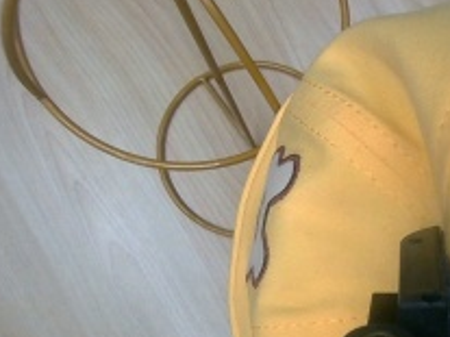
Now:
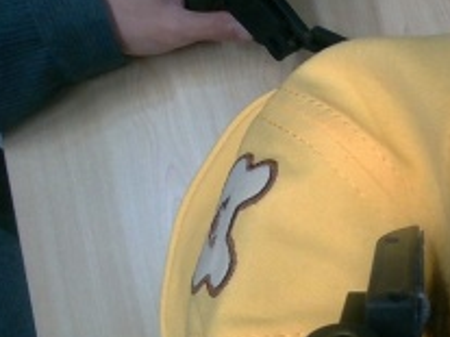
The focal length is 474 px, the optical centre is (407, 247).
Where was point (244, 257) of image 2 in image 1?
moved
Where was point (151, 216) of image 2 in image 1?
[2, 115]
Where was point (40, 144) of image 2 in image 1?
out of view
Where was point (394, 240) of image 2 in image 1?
moved
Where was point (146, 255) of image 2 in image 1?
[8, 152]
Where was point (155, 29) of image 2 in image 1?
out of view
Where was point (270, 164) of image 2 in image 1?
moved
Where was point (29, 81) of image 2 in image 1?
out of view
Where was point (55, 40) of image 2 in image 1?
out of view
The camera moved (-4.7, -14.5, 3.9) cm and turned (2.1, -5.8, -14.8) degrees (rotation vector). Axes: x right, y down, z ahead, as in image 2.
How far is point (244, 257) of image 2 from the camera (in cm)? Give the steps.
Same point in image 1: it moved, so can't triangulate
Depth by eye: about 13.4 cm
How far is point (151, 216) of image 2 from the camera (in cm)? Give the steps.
Same point in image 1: (2, 115)
Lens distortion: too large to triangulate
Depth by eye: about 38.2 cm
